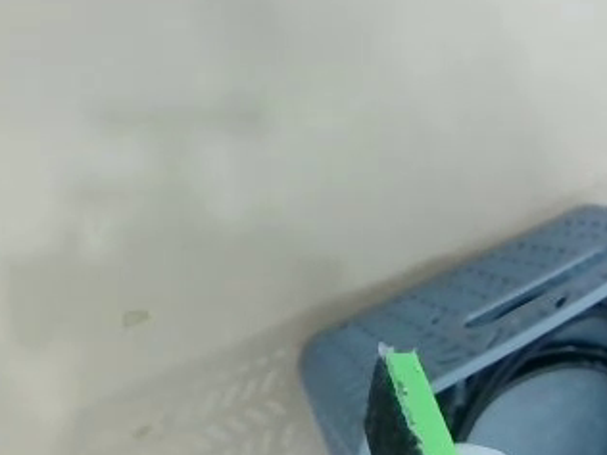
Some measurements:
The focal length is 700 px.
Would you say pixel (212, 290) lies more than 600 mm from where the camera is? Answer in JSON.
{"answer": false}
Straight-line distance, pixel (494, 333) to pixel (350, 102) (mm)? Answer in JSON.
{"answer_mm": 142}
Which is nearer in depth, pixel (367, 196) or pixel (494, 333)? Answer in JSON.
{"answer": "pixel (494, 333)"}
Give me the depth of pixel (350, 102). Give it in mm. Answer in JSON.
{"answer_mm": 345}
